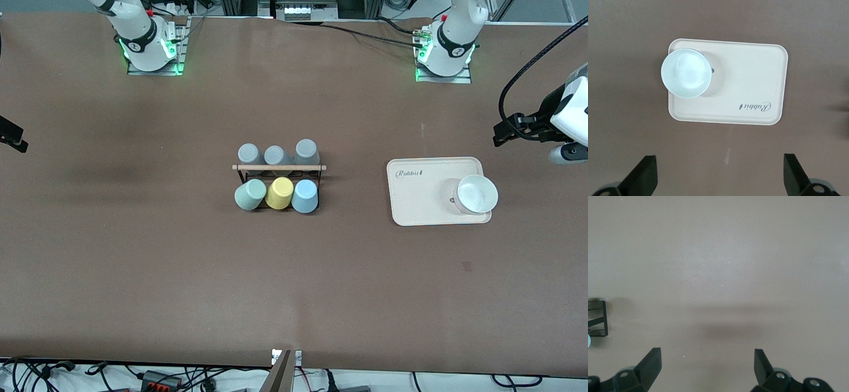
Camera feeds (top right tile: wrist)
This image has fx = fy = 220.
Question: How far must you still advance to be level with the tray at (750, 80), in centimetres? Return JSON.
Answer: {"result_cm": 41.0}

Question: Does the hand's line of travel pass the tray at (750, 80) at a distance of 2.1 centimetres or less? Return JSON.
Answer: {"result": false}

